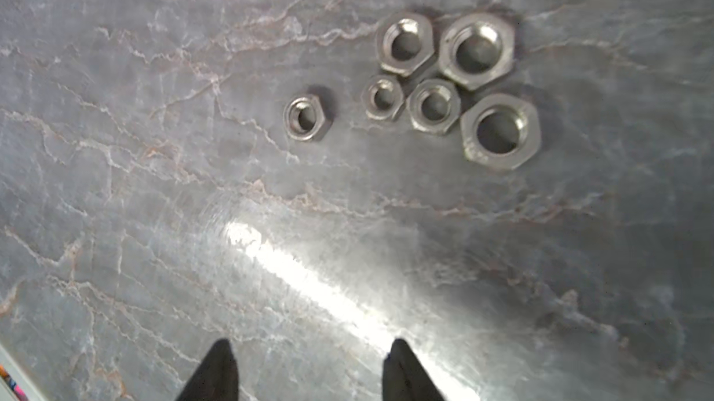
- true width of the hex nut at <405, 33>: 2.1 cm
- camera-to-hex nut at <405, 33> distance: 15.3 cm
